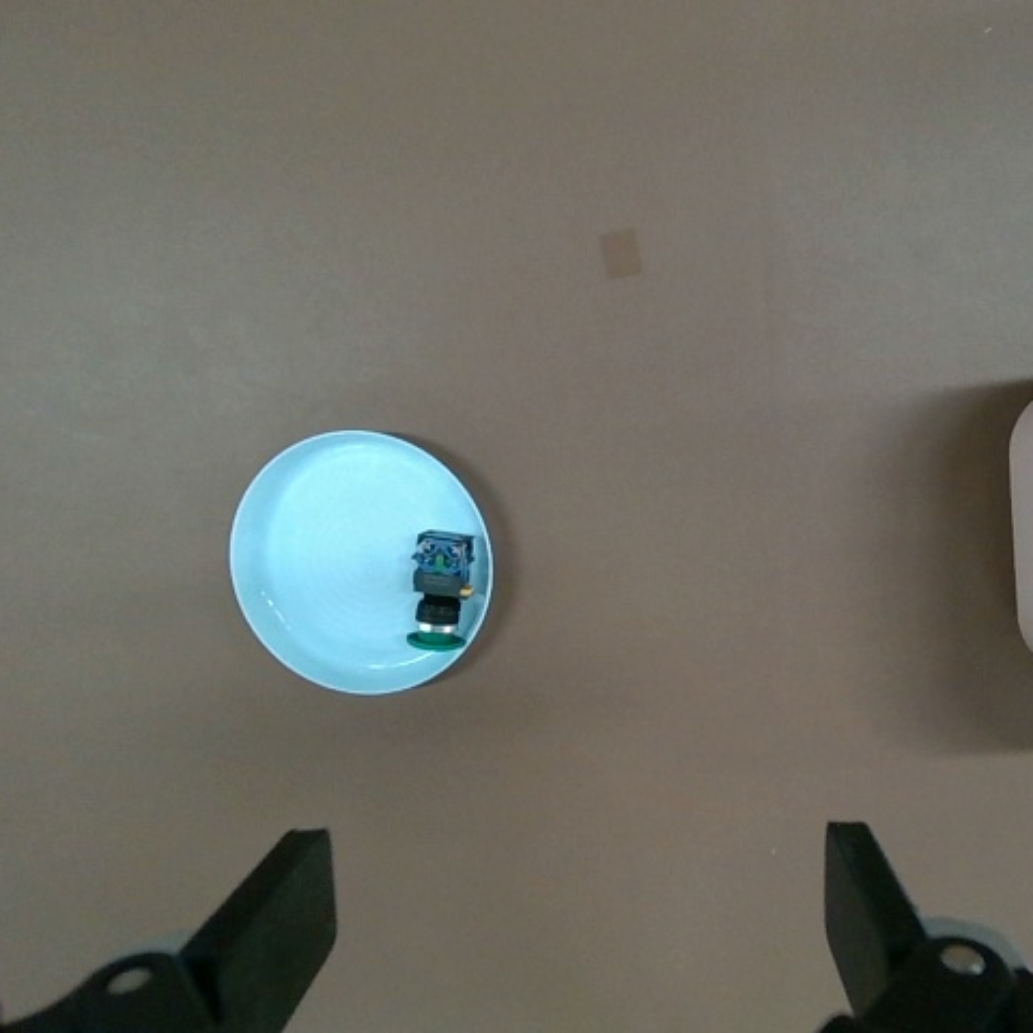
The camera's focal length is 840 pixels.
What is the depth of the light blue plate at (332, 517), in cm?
58.8
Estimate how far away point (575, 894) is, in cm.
61.6
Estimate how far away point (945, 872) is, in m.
0.595
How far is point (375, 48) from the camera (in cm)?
53.7
